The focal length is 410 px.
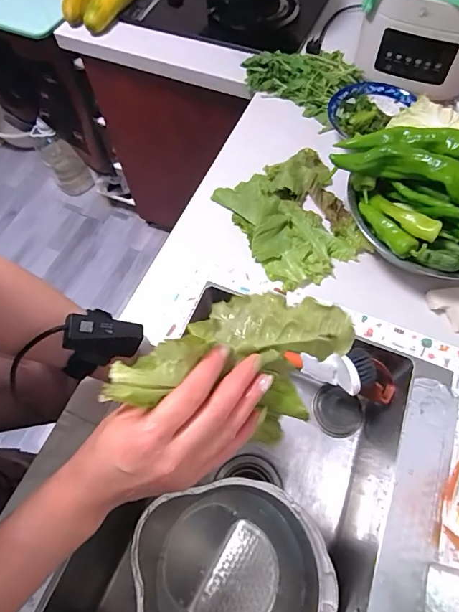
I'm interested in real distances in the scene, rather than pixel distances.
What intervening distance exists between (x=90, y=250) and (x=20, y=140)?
1.706 feet

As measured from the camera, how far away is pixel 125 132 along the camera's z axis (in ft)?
3.733

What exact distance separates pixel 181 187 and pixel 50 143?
1.858 ft

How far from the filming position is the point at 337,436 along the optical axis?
69.7cm

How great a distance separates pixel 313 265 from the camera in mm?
601

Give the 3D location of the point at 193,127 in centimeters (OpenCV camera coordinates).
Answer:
(-8.8, -44.7, 97.7)

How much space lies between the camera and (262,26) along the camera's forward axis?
2.764 ft

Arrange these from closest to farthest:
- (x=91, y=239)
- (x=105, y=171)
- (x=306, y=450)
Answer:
(x=306, y=450)
(x=105, y=171)
(x=91, y=239)

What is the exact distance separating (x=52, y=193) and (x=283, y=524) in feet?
4.844

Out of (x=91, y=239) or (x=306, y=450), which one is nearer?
(x=306, y=450)

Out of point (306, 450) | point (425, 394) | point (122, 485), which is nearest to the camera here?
point (122, 485)

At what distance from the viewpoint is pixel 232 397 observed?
11.96 inches

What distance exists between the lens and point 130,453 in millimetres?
286

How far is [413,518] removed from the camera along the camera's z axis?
1.943 feet

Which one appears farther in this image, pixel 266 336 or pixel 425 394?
pixel 425 394

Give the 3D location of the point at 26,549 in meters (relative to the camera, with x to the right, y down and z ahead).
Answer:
(-0.132, 0.156, 0.300)

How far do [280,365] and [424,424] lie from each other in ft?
0.960

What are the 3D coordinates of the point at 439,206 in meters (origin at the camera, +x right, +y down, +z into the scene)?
(0.270, -0.129, 0.504)

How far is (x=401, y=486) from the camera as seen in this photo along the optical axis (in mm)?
618

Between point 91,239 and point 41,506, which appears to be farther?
point 91,239

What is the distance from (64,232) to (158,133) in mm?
690

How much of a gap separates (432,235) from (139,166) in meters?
0.986

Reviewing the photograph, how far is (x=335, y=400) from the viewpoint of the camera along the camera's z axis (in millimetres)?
694
